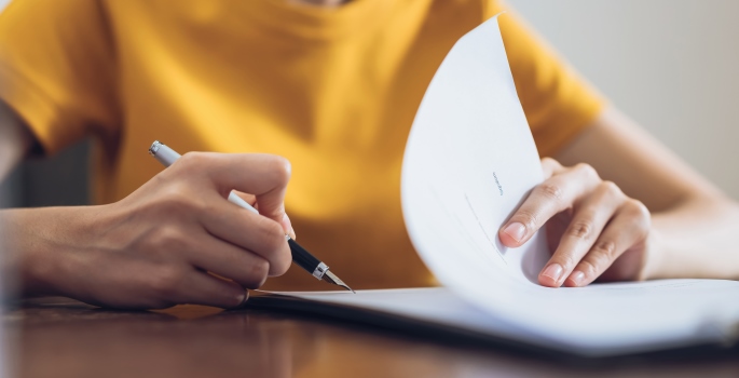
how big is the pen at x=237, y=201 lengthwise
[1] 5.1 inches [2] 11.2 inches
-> 1
